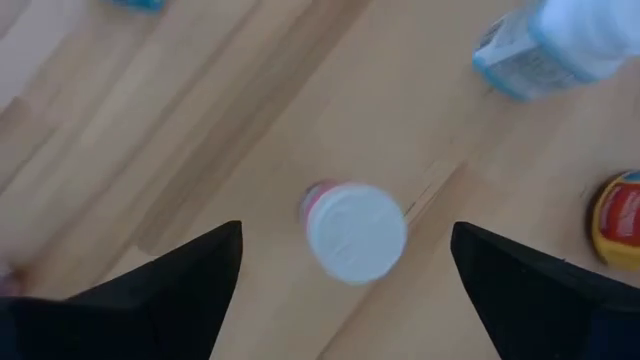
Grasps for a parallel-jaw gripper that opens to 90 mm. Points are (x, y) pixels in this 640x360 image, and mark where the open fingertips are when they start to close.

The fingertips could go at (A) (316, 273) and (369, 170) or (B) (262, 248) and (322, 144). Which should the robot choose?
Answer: A

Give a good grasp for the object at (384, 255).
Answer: [[303, 270], [384, 173]]

